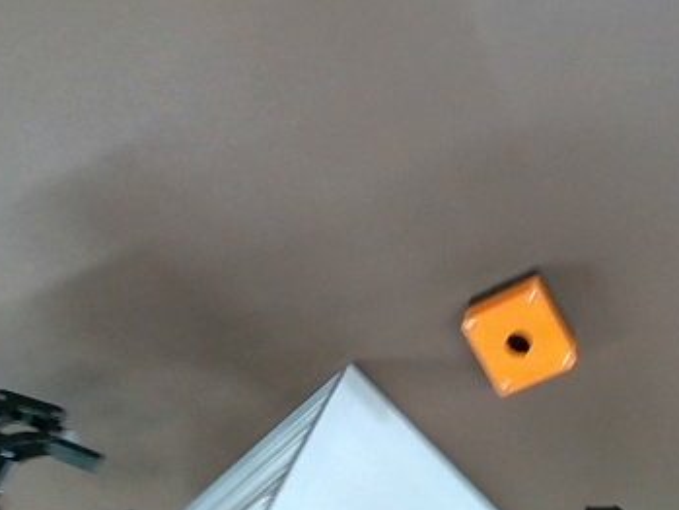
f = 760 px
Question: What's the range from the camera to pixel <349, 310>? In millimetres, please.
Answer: Roughly 744 millimetres from the viewpoint.

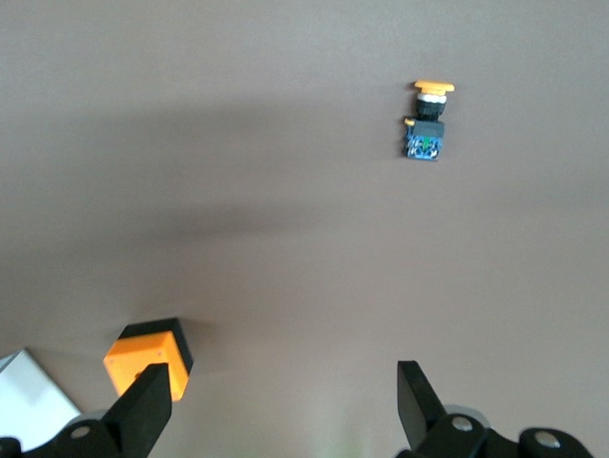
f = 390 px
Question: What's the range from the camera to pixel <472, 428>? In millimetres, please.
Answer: Roughly 101 millimetres from the viewpoint.

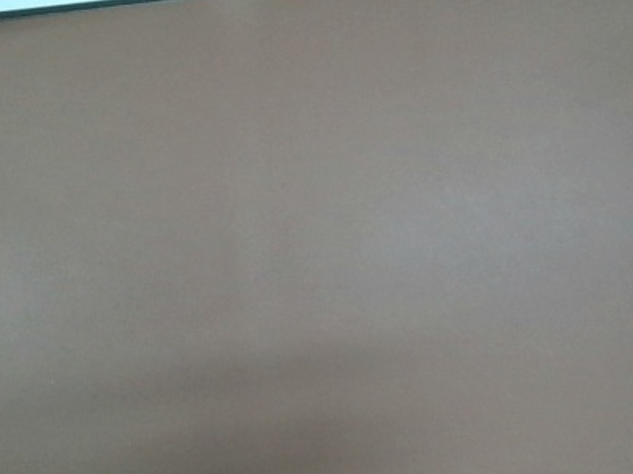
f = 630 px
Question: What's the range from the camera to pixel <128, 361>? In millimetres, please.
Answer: Roughly 643 millimetres from the viewpoint.

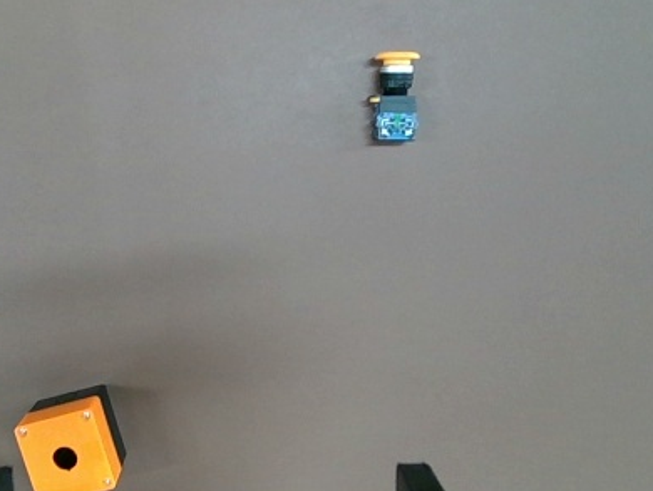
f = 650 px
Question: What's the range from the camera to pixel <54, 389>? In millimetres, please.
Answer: Roughly 598 millimetres from the viewpoint.

